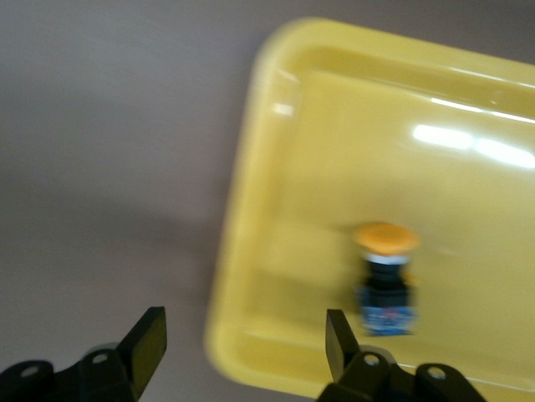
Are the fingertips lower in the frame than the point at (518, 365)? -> no
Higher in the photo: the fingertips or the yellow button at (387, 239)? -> the yellow button at (387, 239)
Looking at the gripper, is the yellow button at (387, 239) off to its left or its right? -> right
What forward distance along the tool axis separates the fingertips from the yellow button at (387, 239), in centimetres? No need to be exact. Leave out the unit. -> 7
